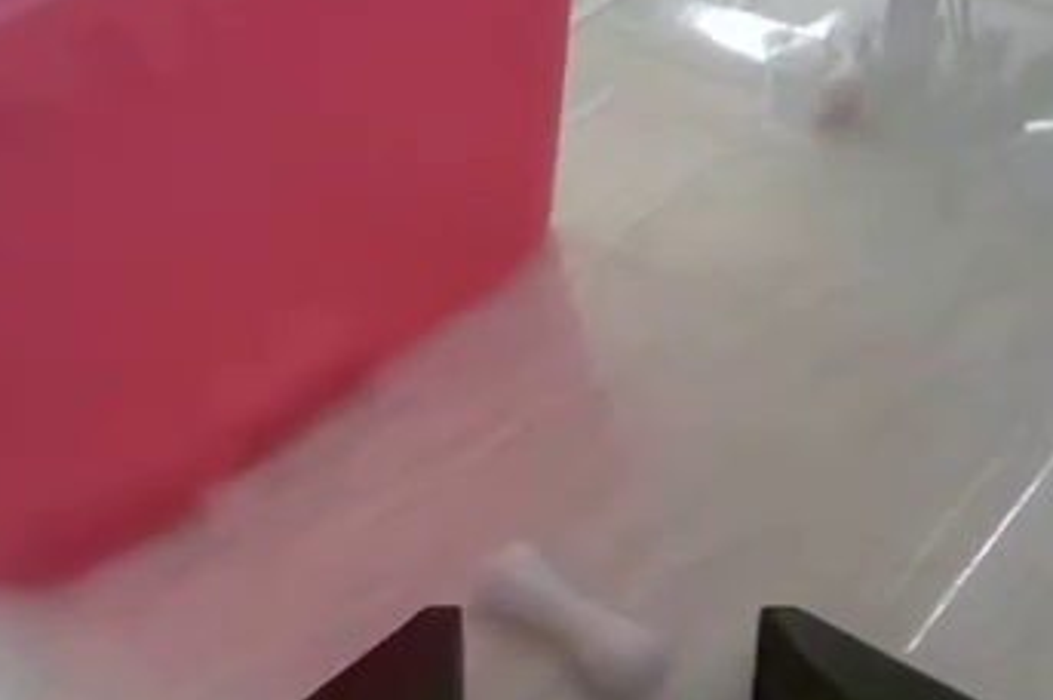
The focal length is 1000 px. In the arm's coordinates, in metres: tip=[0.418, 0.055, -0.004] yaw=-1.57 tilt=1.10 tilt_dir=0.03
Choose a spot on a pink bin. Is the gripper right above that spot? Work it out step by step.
Pink bin: at (35, 182)
Going straight down, the gripper lands at: (616, 659)
Gap right in the image ≈ -0.052 m
Gap up in the image ≈ 0.021 m
Image right, in the arm's axes = (cos(yaw), sin(yaw)) = (cos(-1.57), sin(-1.57)) = (0.001, -1.000)
Image up, in the arm's axes = (-sin(yaw), cos(yaw)) = (1.000, 0.001)
Move = gap right × image right + gap up × image up = -0.052 × (0.001, -1.000) + 0.021 × (1.000, 0.001) = (0.021, 0.052) m
Goal = tip + move = (0.418, 0.055) + (0.021, 0.052) = (0.439, 0.107) m
Length of the move = √(0.021² + 0.052²) = 0.056 m
Lined up (within 0.02 m)? 0.056 ≥ 0.02, so no
